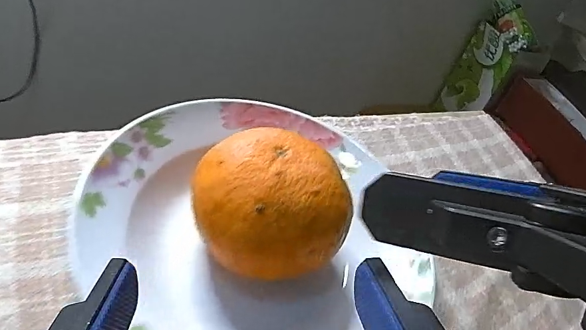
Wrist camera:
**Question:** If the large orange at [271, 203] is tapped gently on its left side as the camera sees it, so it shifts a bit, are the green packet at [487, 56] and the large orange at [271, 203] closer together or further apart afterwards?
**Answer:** closer together

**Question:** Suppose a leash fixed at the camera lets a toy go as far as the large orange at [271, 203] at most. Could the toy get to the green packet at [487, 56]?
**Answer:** no

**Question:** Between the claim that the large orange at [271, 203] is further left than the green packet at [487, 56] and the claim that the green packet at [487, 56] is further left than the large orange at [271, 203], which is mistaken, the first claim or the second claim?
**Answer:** the second claim

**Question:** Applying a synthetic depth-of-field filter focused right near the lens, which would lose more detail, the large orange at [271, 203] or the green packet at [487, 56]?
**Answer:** the green packet

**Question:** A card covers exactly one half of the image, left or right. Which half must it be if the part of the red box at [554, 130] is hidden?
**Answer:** right

